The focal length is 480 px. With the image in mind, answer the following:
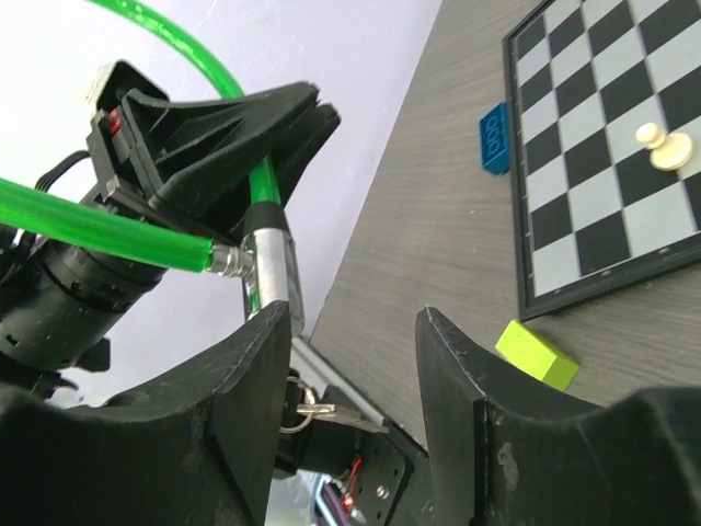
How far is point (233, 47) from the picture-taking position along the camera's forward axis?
0.691 m

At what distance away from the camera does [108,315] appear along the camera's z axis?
257 millimetres

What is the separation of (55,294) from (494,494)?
244 mm

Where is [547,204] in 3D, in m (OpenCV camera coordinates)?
(0.146, -0.043, 0.347)

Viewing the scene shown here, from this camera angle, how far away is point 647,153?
0.938ft

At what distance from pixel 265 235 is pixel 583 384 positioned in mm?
229

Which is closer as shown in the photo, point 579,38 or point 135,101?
point 135,101

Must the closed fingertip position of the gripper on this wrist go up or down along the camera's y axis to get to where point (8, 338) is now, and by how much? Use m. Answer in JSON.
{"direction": "down", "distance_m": 0.022}

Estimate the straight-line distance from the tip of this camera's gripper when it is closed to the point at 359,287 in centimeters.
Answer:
47.4

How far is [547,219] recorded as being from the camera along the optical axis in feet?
1.122

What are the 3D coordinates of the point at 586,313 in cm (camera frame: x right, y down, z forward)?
(15.7, 3.4, 30.9)

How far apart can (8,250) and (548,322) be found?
0.329 m

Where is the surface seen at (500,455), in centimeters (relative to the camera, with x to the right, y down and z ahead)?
(2.0, 2.6, 6.3)

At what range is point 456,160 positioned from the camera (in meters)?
0.520

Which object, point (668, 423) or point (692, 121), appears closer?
point (668, 423)

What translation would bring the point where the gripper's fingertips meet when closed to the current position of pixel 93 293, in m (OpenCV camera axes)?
(-0.132, -0.002, 0.096)

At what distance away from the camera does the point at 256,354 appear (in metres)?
0.104

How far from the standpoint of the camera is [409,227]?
56.3cm

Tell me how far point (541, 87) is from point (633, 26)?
0.268ft

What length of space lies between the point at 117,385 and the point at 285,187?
588mm

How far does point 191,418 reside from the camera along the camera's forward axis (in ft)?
0.216

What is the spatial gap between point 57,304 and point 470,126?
43.2 cm

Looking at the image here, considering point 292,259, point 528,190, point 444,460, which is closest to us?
point 444,460

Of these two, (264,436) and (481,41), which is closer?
(264,436)

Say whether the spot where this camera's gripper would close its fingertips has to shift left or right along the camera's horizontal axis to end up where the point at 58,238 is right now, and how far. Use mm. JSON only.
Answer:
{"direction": "left", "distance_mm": 91}

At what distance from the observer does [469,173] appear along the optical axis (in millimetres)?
490

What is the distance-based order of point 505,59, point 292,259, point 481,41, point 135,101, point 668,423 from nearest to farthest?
point 668,423, point 292,259, point 135,101, point 505,59, point 481,41
